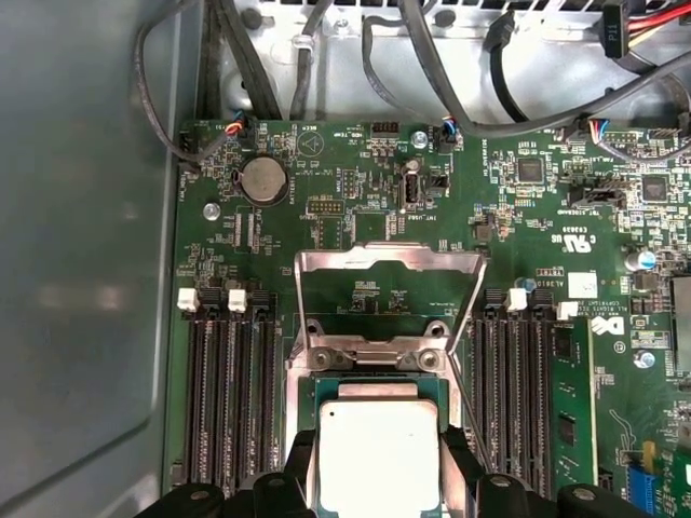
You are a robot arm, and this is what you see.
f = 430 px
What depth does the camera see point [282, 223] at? 7.6 inches
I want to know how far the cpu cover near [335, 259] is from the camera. 7.5 inches
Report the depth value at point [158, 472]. 7.1 inches
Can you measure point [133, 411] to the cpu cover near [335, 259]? 4.0 inches
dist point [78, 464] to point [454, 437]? 4.6 inches
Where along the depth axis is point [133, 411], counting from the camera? 6.4 inches
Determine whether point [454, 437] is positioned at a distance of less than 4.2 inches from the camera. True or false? false
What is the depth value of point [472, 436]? 7.2 inches
